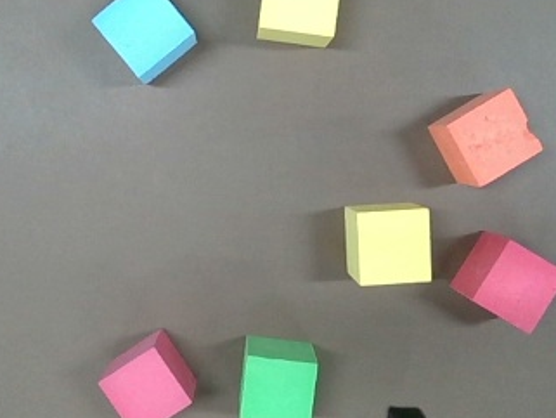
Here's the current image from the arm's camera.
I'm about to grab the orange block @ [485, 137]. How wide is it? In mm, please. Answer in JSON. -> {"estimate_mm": 73}
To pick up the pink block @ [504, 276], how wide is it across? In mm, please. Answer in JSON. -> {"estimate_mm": 79}
